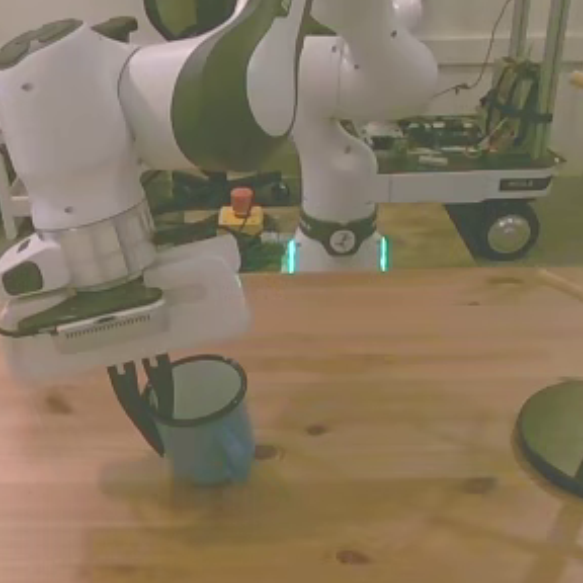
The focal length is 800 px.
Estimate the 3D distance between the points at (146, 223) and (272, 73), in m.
0.141
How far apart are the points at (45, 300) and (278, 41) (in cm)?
25.7
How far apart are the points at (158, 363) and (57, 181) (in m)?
0.174
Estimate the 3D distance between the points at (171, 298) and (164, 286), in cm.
1.1
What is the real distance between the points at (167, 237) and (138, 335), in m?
0.081
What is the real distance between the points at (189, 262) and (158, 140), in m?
0.093
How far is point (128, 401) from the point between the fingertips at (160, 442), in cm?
5.5
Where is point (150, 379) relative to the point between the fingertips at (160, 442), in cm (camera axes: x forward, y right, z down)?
-3.8, -0.5, -5.7
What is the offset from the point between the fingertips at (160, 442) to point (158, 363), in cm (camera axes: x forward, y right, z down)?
-4.4, 0.2, -7.1
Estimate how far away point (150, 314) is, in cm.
62.8
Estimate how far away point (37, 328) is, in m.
0.632
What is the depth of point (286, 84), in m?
0.571
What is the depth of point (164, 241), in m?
0.617
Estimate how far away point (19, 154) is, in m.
0.558
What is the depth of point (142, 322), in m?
0.631
